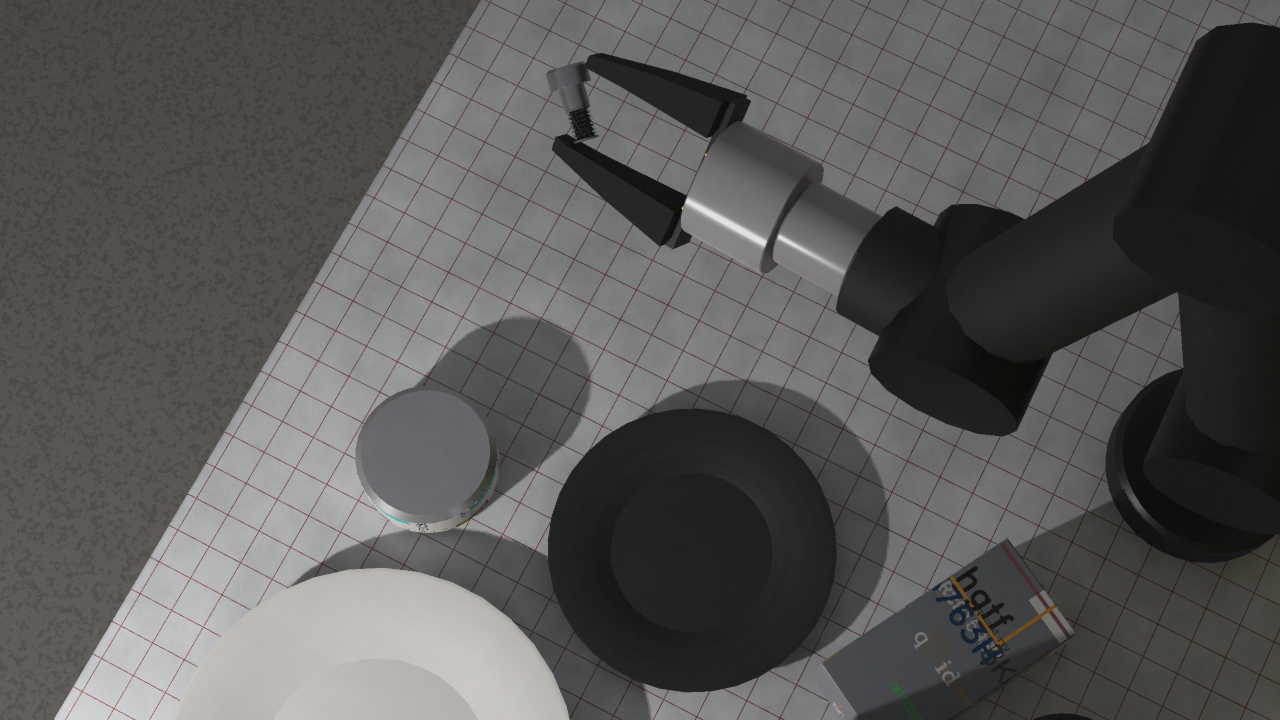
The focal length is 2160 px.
Can you tell how far the bolt at column 574, row 97 is from the camera? (in m) A rough figure will do.
1.2 metres.
camera to the box at column 948, row 645 distance pls
(in m) A rough figure will do.
1.2 metres.
Report the depth value at the can at column 427, row 459. (in m) A rough figure will do.
1.3 metres.
What distance separates the plate at column 692, row 550 from the camera? (in m) A rough figure will do.
1.3 metres.
Roughly how far is the spot at column 399, row 318 from the plate at column 692, row 550 in the actual scene? (in m) A rough figure will do.
0.2 metres.
